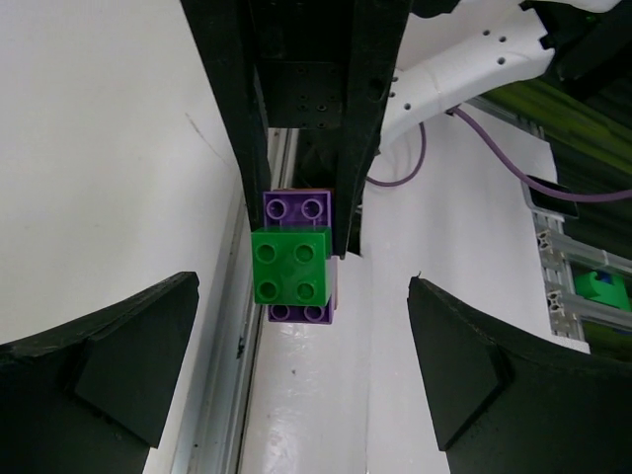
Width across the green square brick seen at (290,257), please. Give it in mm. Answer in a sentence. The real-world width of the green square brick seen at (290,257) is close to 32 mm.
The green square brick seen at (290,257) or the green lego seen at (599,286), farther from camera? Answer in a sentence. Depth comparison of the green square brick seen at (290,257) and the green lego seen at (599,286): the farther is the green lego.
